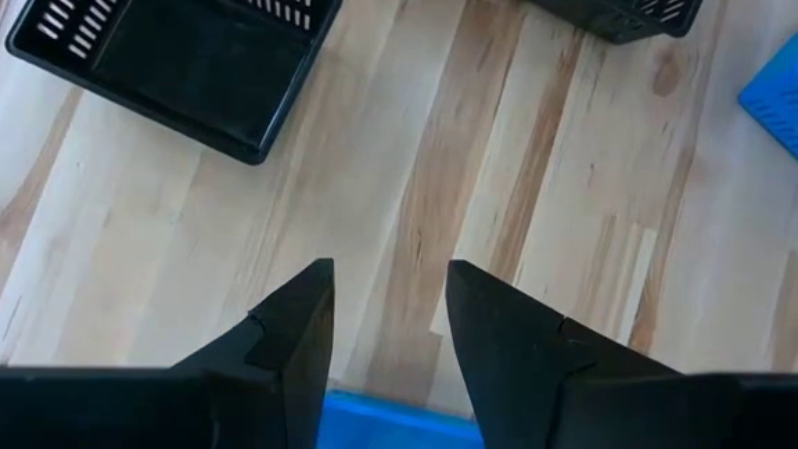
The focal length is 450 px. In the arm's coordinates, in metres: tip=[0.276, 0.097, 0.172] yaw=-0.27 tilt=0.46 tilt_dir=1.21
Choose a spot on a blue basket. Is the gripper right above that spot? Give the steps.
Blue basket: at (768, 97)
Where the gripper would land: (362, 264)
Gap right in the image ~ 0.278 m
Gap up in the image ~ 0.111 m
Image right, in the arm's axes = (cos(yaw), sin(yaw)) = (cos(-0.27), sin(-0.27)) = (0.964, -0.267)
Image up, in the arm's axes = (-sin(yaw), cos(yaw)) = (0.267, 0.964)
Move = gap right * image right + gap up * image up = 0.278 * (0.964, -0.267) + 0.111 * (0.267, 0.964) = (0.298, 0.033) m
Goal = tip + move = (0.276, 0.097) + (0.298, 0.033) = (0.574, 0.130) m
Length of the move = sqrt(0.298**2 + 0.033**2) = 0.300 m
Lined up (within 0.02 m)? 0.300 >= 0.02, so no
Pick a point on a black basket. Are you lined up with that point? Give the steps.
Black basket: at (183, 31)
Where the gripper would land: (362, 264)
Gap right in the image ~ -0.120 m
Gap up in the image ~ 0.158 m
Image right, in the arm's axes = (cos(yaw), sin(yaw)) = (cos(-0.27), sin(-0.27)) = (0.964, -0.267)
Image up, in the arm's axes = (-sin(yaw), cos(yaw)) = (0.267, 0.964)
Move = gap right * image right + gap up * image up = -0.120 * (0.964, -0.267) + 0.158 * (0.267, 0.964) = (-0.073, 0.184) m
Goal = tip + move = (0.276, 0.097) + (-0.073, 0.184) = (0.203, 0.281) m
Length of the move = sqrt((-0.073)**2 + 0.184**2) = 0.198 m
Lined up (within 0.02 m)? 0.198 >= 0.02, so no
